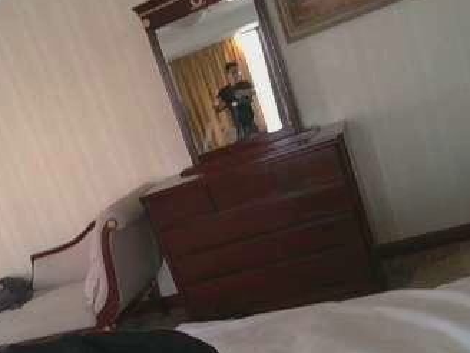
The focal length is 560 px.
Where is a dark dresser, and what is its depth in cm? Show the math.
Location: (261, 228)
Edges: (163, 252), (362, 205)
Size in the image = sqrt((362 - 163)^2 + (252 - 205)^2) = 204 px
Real size ≈ 112.8 cm
Depth = focal length * real size / size in the image = 560 * 112.8 / 204 = 309.6 cm
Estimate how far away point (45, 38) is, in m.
3.528
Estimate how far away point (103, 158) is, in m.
3.693
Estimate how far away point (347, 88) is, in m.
3.152
